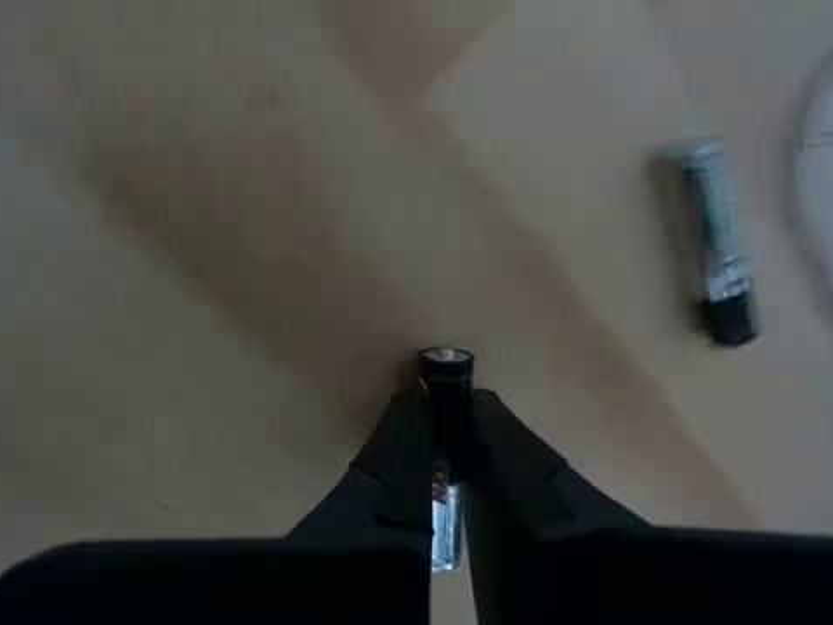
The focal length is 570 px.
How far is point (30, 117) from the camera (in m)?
0.084
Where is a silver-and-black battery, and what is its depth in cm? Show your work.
Pixel: (726, 297)
Endpoints: (694, 142), (736, 346)
Size in pixels = √((736 − 694)² + (346 − 142)²) = 208 px
Real size ≈ 4.4 cm
Distance = focal length × real size ÷ size in pixels = 570 × 4.4 ÷ 208 = 12.1 cm
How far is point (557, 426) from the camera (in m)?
0.119
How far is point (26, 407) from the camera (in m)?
0.094
